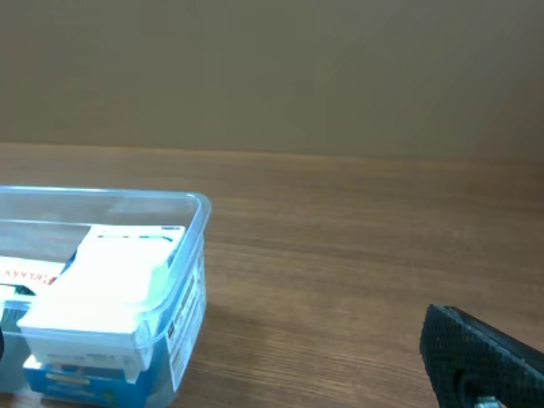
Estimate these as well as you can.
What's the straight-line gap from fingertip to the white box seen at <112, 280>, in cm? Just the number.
20.9
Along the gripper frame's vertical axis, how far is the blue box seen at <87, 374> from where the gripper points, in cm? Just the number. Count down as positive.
15.3
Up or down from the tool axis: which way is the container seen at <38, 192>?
down
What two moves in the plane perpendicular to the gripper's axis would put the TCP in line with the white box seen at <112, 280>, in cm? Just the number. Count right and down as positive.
[-7.3, 11.7]
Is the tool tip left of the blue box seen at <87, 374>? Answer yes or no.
No.
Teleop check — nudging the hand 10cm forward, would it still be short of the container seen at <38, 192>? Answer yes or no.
Yes.
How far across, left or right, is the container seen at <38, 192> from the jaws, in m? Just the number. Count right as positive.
-0.162
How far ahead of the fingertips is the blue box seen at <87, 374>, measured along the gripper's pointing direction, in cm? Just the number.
11.3
